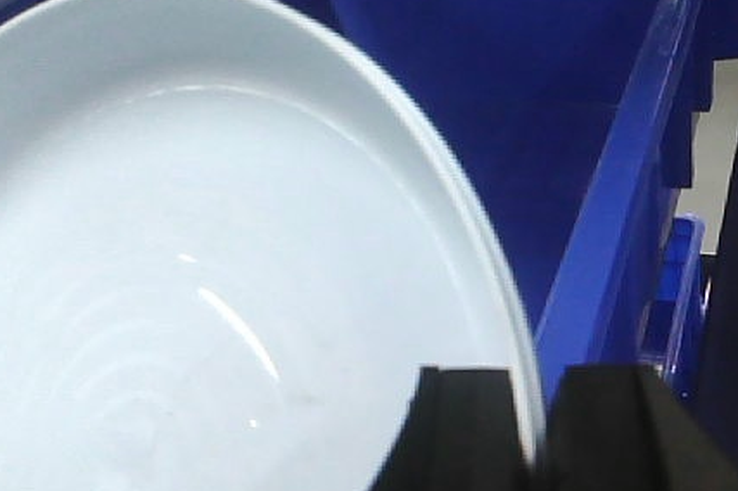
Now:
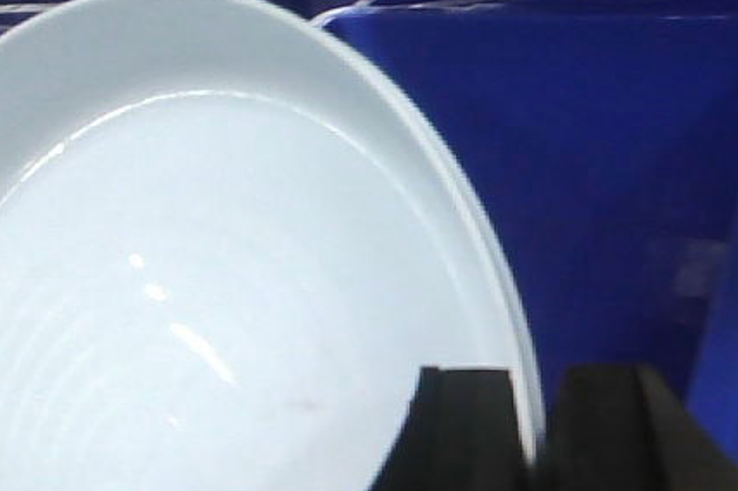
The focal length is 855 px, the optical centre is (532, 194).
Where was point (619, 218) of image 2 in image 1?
[555, 92]
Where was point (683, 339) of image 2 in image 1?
hidden
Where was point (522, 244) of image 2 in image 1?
[469, 119]
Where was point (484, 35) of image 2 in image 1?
out of view
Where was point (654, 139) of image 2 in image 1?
[584, 14]
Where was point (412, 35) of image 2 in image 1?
out of view
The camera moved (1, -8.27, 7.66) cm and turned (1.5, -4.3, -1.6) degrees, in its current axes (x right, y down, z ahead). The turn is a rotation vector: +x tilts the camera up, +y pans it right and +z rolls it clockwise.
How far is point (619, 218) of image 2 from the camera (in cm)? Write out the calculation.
Same point in image 1: (555, 92)
Lens distortion: small
Corrected for the turn = (555, 92) rotated by (-1.5, 4.3, 1.6) degrees = (622, 116)
Shift in y = 116 - 218 = -102 px
Pixels from centre = 116 - 194 = -78 px
Depth = (focal length * move down - pixels from centre * move ahead) / shift = (855 * (-8.27) - (-78) * 7.66) / (-102) = (-7070.85 - (-597.48)) / (-102) = -6473.37 / (-102) = 63.5 cm
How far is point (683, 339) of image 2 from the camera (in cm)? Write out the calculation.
Same point in image 1: hidden, so can't triangulate
Depth ≈ 53.5 cm
